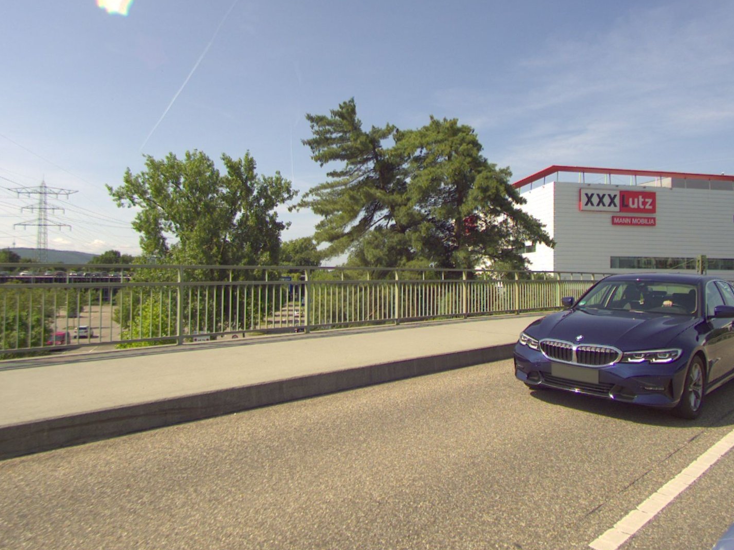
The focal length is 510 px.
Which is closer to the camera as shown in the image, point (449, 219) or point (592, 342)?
point (592, 342)

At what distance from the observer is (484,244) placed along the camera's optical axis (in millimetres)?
21301

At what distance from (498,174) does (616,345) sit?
641 inches

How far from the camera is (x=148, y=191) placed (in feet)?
166

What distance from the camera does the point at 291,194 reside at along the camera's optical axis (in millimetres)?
48285

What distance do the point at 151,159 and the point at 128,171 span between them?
11.6ft

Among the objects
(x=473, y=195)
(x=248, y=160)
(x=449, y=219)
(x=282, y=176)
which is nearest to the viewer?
(x=473, y=195)

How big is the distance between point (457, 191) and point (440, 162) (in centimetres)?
278

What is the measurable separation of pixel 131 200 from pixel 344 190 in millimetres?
27143

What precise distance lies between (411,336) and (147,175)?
38.7m

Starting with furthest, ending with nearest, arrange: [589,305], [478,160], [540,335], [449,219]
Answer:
[449,219]
[478,160]
[589,305]
[540,335]

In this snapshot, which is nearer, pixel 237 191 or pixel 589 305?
pixel 589 305

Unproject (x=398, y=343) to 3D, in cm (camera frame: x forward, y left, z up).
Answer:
(837, -51, -106)

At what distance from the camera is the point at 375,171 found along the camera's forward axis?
2584cm

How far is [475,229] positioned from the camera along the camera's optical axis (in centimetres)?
2505

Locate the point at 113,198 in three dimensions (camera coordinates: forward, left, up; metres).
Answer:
(43.93, 22.33, 6.52)

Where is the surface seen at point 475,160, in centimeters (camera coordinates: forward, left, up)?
(2142, -446, 457)

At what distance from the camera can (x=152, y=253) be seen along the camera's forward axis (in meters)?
47.5

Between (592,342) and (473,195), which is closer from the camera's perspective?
(592,342)

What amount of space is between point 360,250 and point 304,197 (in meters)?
4.06

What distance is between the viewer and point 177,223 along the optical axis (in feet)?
146

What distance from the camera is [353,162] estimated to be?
26.2 meters

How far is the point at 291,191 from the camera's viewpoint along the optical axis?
158 ft
